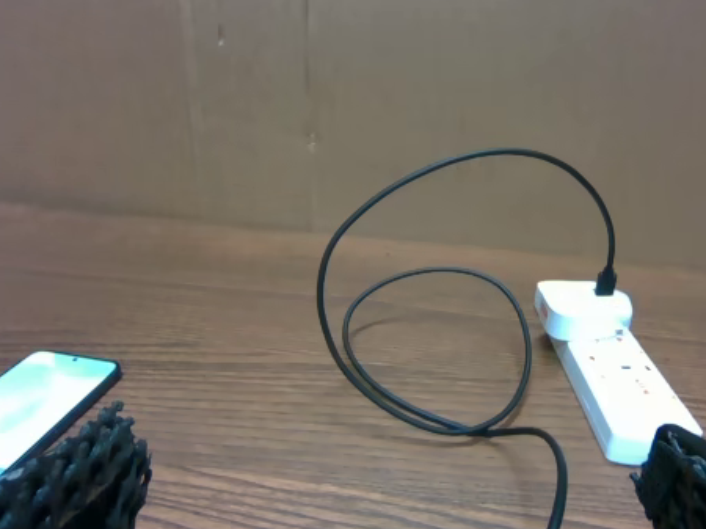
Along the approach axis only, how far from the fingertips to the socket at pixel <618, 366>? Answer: Roughly 242 millimetres
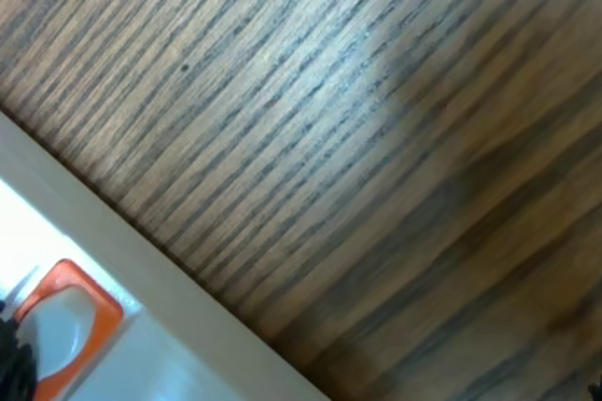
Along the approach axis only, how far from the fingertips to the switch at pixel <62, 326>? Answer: Roughly 7 millimetres
